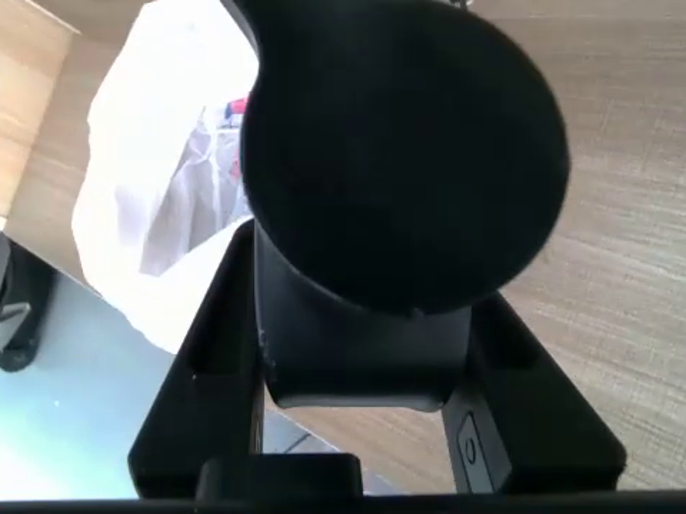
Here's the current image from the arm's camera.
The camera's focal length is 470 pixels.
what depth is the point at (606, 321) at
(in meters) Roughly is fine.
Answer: 0.30 meters
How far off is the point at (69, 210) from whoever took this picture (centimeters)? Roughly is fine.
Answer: 60 centimeters
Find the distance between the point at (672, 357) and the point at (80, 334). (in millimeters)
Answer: 1760 millimeters
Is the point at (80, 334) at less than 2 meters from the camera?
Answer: yes
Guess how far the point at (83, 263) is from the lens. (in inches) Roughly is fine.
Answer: 17 inches
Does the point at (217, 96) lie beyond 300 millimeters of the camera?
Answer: yes
